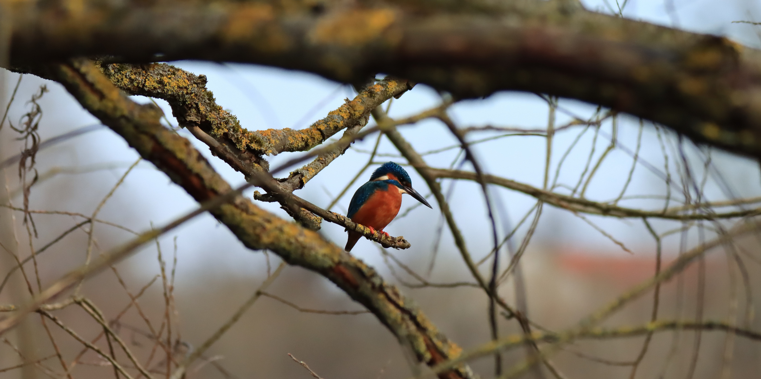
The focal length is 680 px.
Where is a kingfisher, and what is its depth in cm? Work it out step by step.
Position in the image: (380, 200)
Edges: (344, 249), (405, 171)
Span in pixels = √((405 − 344)² + (249 − 171)²) = 99 px
Real span ≈ 11.0 cm
Distance from the camera = focal length × real span / span in pixels = 680 × 11.0 / 99 = 75.6 cm
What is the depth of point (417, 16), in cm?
27.2
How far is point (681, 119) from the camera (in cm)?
26.9
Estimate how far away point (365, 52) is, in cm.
27.2
